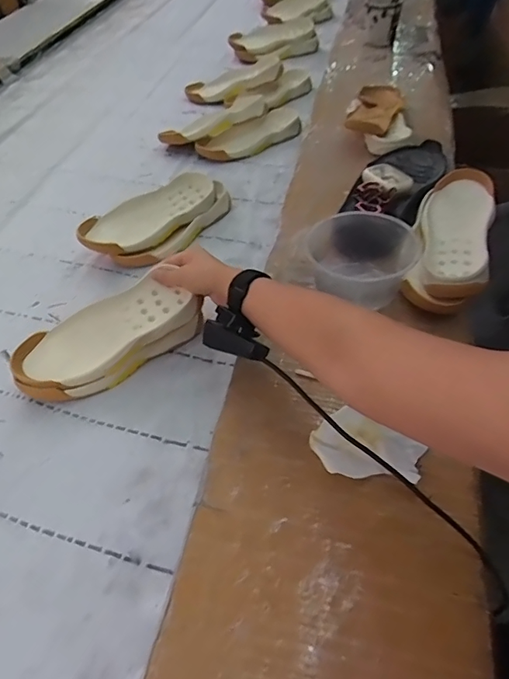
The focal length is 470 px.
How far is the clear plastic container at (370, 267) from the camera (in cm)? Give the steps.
Endpoints: (307, 255), (420, 255)
Physical size ~ 14.7 cm
Apparent size = 420 - 307 = 113 px
Depth = focal length * physical size / apparent size = 470 * 14.7 / 113 = 61.1 cm
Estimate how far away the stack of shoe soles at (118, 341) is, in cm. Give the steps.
Endpoints: (24, 394), (201, 297)
Physical size ~ 25.1 cm
Apparent size = sqrt((201 - 24)**2 + (394 - 297)**2) = 202 px
Depth = focal length * physical size / apparent size = 470 * 25.1 / 202 = 58.4 cm
